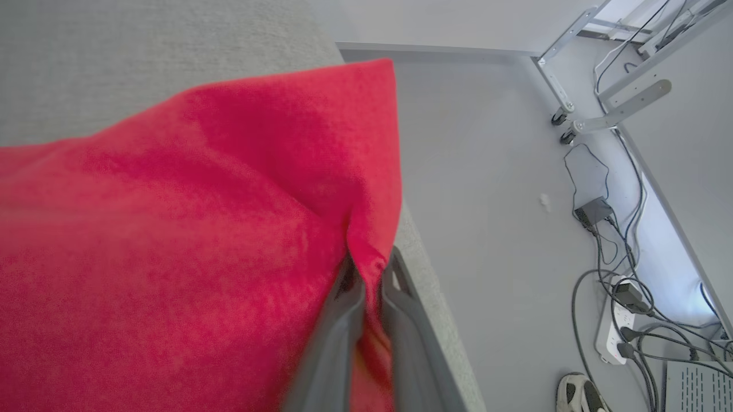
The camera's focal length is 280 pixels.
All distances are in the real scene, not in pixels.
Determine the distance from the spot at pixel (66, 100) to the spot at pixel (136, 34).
2.9 inches or so.
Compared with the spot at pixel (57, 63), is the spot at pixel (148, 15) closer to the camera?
No
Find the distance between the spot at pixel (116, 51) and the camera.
It's about 7.1 inches away.
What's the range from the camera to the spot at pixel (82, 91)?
6.2 inches, roughly.
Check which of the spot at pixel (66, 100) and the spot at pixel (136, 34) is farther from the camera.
The spot at pixel (136, 34) is farther.
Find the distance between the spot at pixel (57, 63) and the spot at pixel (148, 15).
I get 3.0 inches.
